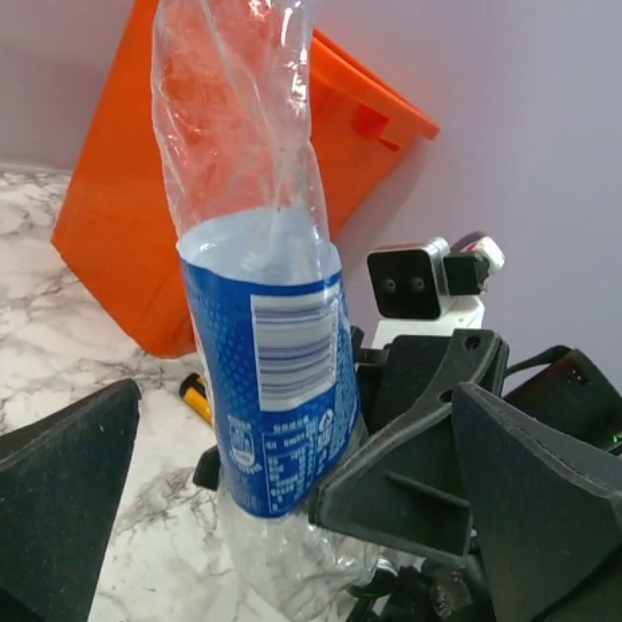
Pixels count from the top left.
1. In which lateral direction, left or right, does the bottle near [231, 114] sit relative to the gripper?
My answer: left.
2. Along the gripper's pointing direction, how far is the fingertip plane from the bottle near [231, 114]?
Roughly 3.4 centimetres ahead of the tips.
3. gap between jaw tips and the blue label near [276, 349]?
2.3 centimetres away.
